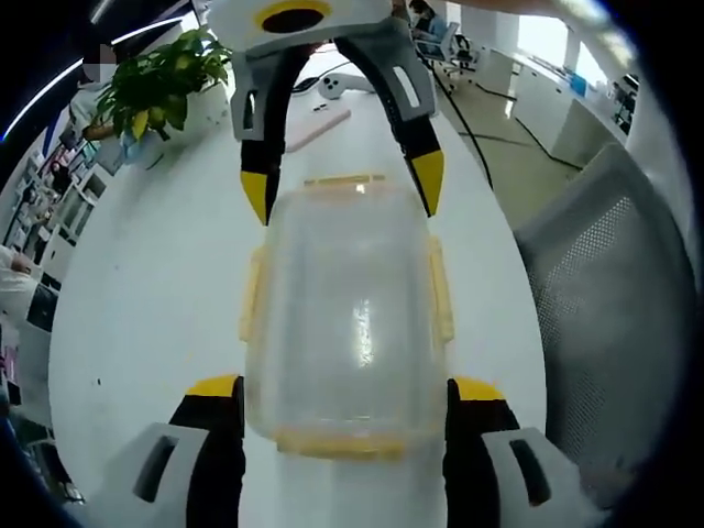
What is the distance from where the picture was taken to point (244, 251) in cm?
23.8

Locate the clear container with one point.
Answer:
(347, 315)

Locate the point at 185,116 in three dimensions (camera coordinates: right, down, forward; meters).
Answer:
(-0.350, -0.334, 0.320)

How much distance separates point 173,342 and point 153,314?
0.204ft

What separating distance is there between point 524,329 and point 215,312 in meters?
0.31

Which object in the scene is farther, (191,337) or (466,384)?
(191,337)

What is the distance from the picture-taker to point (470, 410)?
7.0cm

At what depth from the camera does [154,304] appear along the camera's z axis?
223 millimetres

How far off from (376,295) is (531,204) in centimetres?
163.7

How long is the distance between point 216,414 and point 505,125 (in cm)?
267.9

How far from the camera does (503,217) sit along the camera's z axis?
0.741 ft

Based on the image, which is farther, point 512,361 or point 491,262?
point 491,262

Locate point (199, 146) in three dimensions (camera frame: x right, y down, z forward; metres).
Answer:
(-0.341, -0.286, 0.396)

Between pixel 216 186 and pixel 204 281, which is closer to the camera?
pixel 204 281

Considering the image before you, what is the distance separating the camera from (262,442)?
0.15 m

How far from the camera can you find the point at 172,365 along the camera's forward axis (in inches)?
7.32

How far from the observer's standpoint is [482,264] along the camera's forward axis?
0.20m

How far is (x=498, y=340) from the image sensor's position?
0.556 feet
